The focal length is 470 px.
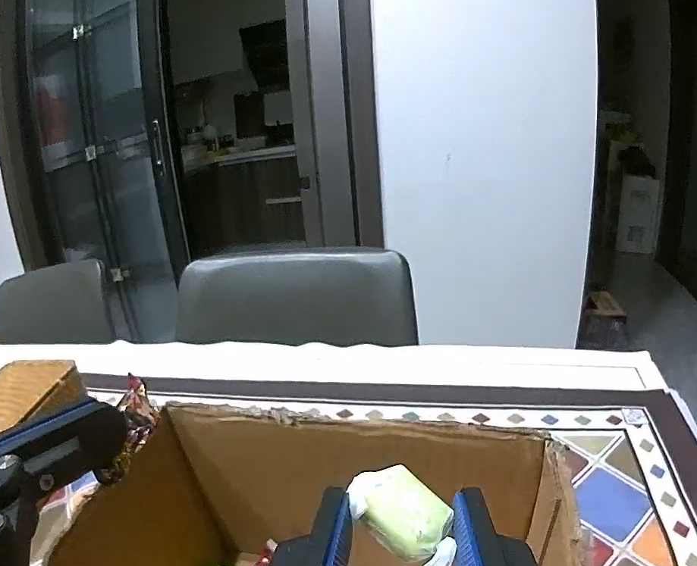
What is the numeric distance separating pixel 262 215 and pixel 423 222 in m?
2.348

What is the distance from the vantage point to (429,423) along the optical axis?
8.73 inches

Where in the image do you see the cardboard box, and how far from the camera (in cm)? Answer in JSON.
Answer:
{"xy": [363, 459], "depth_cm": 23.6}

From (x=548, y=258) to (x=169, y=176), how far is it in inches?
48.36

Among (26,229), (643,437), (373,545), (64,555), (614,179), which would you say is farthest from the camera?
(614,179)

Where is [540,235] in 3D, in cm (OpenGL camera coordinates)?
(52.1, 14.7, -121.6)

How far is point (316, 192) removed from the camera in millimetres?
1579

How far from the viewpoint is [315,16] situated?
4.251 feet

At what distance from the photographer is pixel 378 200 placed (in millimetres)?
1291

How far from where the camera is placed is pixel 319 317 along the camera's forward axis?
644 millimetres

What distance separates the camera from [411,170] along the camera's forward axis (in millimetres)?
1232

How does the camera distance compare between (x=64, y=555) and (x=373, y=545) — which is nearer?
(x=64, y=555)

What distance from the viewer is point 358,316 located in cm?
63.1

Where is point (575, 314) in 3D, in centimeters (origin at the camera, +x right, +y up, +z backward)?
(66.9, -7.6, -127.4)

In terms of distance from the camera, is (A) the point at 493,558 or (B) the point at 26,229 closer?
(A) the point at 493,558

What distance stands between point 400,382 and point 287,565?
0.450 m

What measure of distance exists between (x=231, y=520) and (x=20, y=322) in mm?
843

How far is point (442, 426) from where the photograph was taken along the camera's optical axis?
220mm
